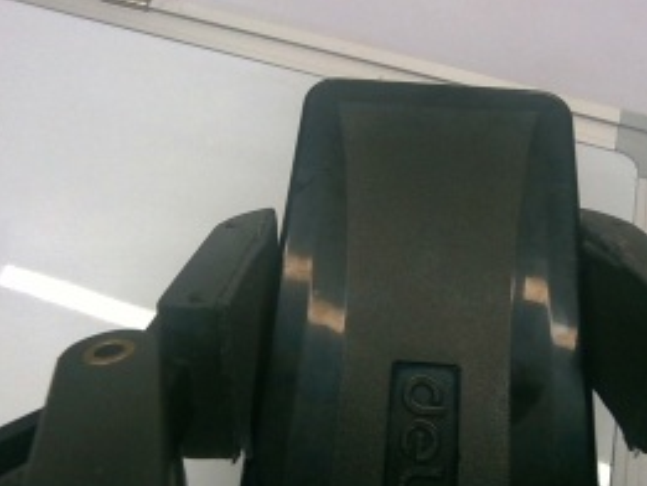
Input: Give a pixel on a black whiteboard eraser, and its distance along the optical axis in millimeters.
Output: x=432, y=318, 76 mm
Input: what depth is the spot at x=501, y=355 at
Use millimeters.
Output: 73
Input: What's the z-distance of the spot at x=459, y=273 from the camera (millimeters)?
Output: 79
